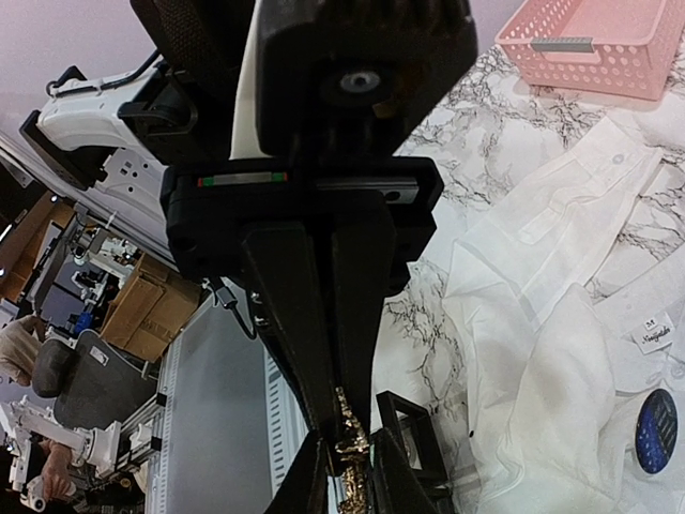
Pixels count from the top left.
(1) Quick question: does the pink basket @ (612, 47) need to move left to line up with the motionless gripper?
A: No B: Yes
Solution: B
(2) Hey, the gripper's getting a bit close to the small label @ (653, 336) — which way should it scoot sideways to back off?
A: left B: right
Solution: A
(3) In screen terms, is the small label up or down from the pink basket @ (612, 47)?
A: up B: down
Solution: B
